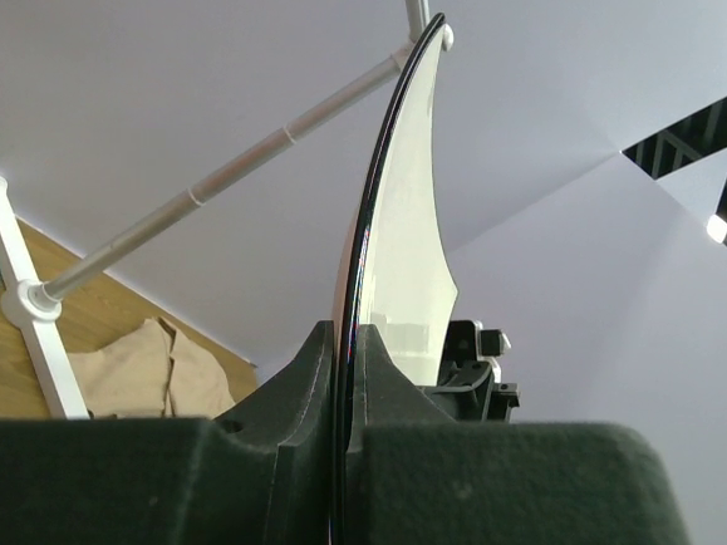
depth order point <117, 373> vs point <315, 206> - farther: point <315, 206>
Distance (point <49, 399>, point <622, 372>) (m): 0.862
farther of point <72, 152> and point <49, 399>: point <72, 152>
